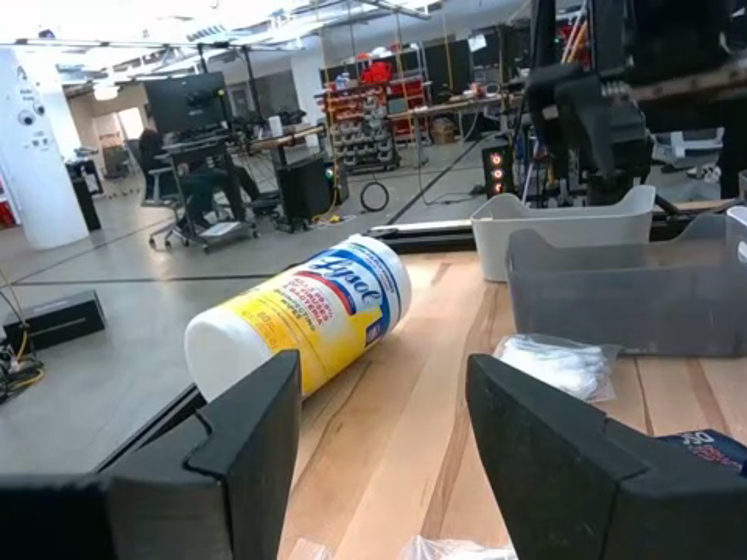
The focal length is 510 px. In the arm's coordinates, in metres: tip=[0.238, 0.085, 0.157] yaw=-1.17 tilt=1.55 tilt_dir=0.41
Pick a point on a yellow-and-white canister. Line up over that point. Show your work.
Yellow-and-white canister: at (302, 311)
Spot straight below the gripper: below the picture
Error right in the picture ≈ -0.064 m
Error up in the picture ≈ 0.298 m
Picture right, in the arm's axes = (cos(yaw), sin(yaw)) = (cos(-1.17), sin(-1.17)) = (0.390, -0.921)
Picture up, in the arm's axes = (-sin(yaw), cos(yaw)) = (0.921, 0.390)
Move = error right * picture right + error up * picture up = -0.064 * (0.390, -0.921) + 0.298 * (0.921, 0.390) = (0.249, 0.175) m
Goal = tip + move = (0.238, 0.085) + (0.249, 0.175) = (0.487, 0.260) m
Distance to move = sqrt(0.249^2 + 0.175^2) = 0.304 m
Lined up before the move (within 0.02 m)? 0.304 >= 0.02, so no
